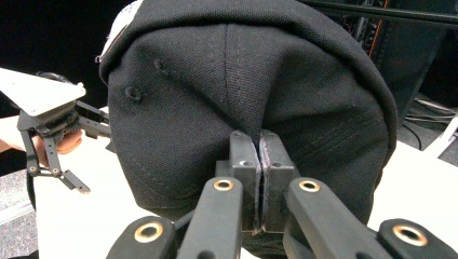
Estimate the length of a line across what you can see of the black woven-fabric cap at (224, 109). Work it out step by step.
Actual size ~ 14.2 cm
Edges: (110, 107), (395, 112)
Size in pixels = sqrt((395 - 110)**2 + (112 - 107)**2) = 285 px
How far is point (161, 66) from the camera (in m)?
0.095
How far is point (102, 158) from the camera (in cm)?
47.3
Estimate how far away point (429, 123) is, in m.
1.557
